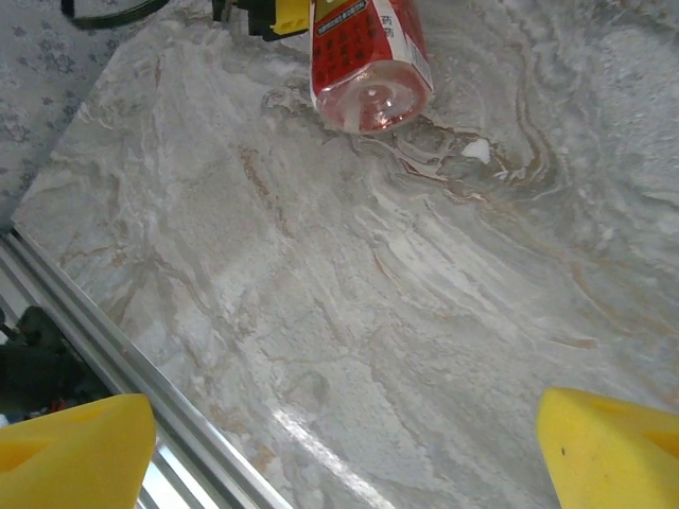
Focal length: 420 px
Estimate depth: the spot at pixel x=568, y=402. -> 3.2 inches.
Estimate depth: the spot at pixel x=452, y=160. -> 12.3 inches.
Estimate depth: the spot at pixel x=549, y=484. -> 9.2 inches.
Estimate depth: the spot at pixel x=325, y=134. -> 14.6 inches.
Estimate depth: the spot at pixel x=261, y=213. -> 14.7 inches.
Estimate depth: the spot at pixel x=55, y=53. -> 22.0 inches.
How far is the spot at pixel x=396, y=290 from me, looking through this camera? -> 11.9 inches.
